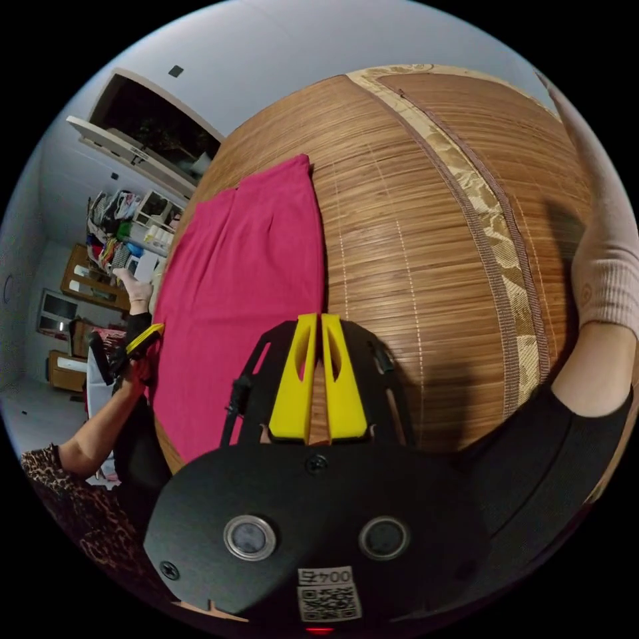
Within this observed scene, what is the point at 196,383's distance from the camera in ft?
1.092

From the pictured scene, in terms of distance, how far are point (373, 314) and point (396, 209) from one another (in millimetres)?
147

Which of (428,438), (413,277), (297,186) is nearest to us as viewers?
(428,438)

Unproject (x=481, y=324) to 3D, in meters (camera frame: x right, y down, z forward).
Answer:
(0.164, 0.000, 0.142)

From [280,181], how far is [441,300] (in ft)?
1.249

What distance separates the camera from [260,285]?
29.1 cm

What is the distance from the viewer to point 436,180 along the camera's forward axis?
181mm

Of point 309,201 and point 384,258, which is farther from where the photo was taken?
point 309,201

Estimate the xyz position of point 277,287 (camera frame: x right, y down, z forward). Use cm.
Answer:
(-6.0, -5.7, 27.3)

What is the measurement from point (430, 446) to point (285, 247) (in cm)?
33.0

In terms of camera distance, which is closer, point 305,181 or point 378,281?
point 378,281

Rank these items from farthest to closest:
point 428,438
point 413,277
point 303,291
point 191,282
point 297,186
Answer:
point 191,282
point 297,186
point 303,291
point 413,277
point 428,438

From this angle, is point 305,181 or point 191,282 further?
point 191,282

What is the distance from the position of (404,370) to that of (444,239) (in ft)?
0.511

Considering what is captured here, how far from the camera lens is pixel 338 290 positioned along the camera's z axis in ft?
0.742

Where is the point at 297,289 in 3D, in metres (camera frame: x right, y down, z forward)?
(-0.028, -0.050, 0.256)

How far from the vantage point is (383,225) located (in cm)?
21.1

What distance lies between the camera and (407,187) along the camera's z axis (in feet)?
0.662

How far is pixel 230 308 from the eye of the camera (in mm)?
315

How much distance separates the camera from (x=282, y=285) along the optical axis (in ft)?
0.885

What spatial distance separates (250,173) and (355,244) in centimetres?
47.9

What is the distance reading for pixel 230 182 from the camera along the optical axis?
486 millimetres

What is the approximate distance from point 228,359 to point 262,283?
0.141m
